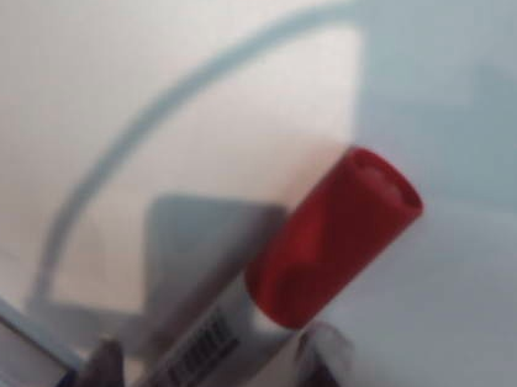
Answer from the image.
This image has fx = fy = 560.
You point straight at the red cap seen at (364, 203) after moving 2.5 cm to the right and 2.4 cm up.
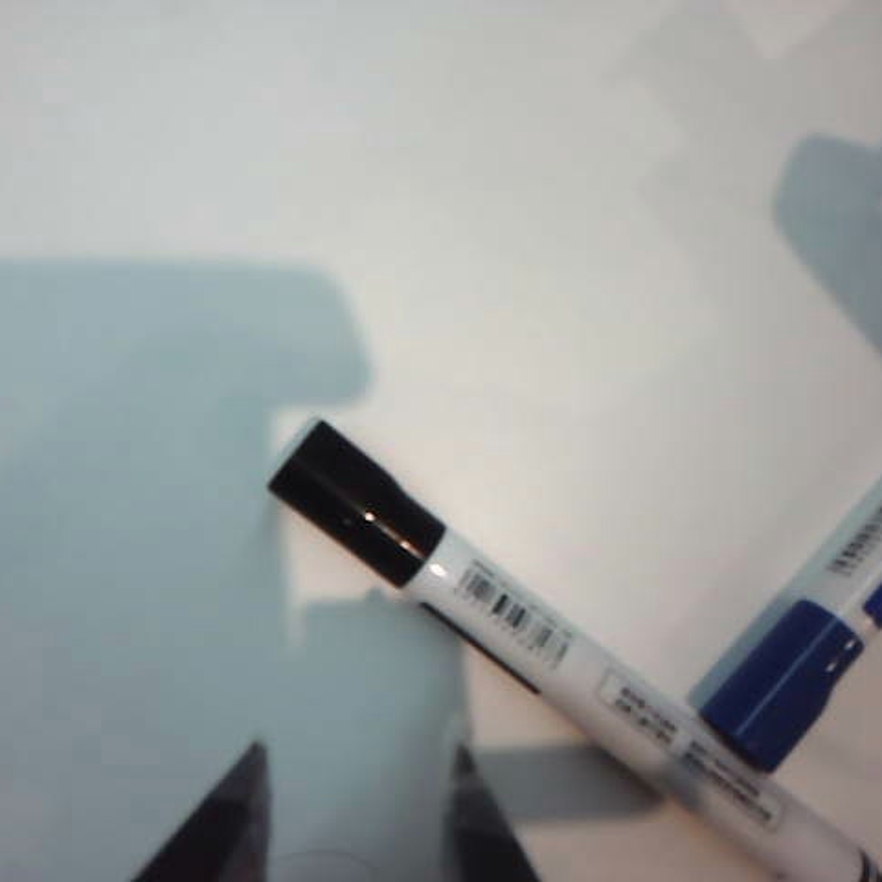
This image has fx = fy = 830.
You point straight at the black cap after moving 1.2 cm to the left and 0.1 cm up.
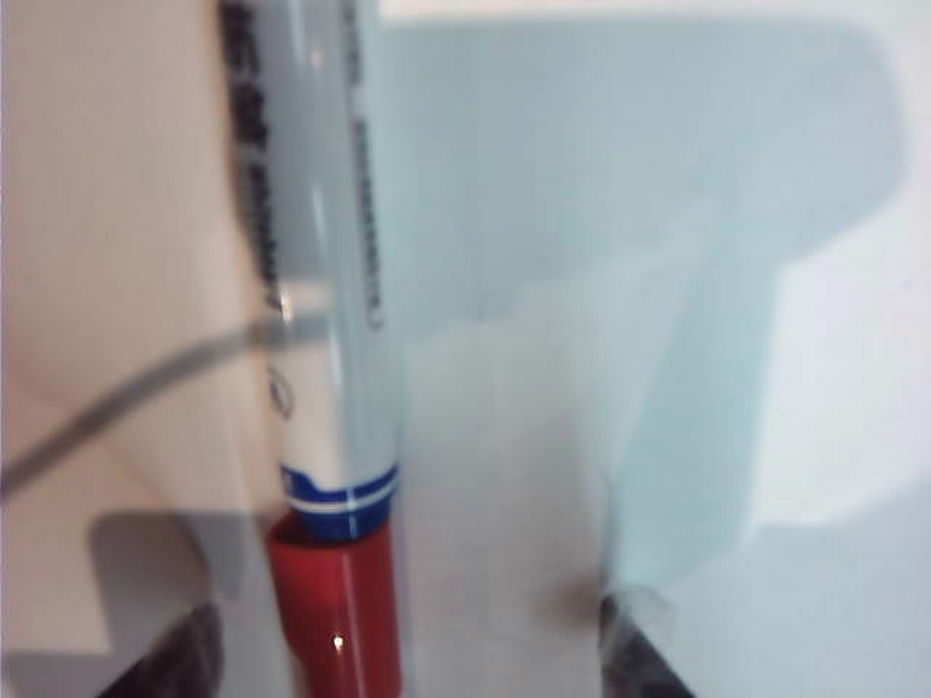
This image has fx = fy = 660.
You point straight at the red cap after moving 1.0 cm to the left and 0.6 cm up.
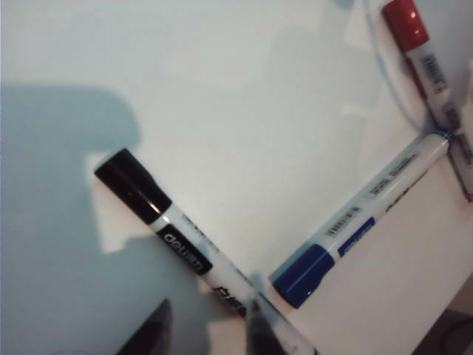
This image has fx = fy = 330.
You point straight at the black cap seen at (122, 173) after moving 4.0 cm to the left and 1.5 cm up.
